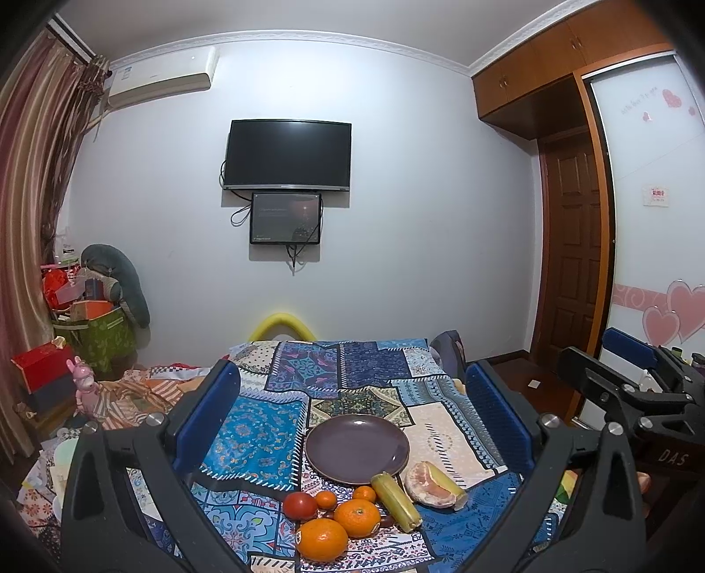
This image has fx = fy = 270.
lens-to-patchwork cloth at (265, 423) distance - 0.5 metres
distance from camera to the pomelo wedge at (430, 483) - 0.3 metres
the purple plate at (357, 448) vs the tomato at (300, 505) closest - the tomato
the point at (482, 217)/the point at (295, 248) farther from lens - the point at (482, 217)
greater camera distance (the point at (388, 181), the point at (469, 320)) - the point at (469, 320)
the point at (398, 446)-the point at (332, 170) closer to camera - the point at (398, 446)
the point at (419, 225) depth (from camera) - 1.7 metres
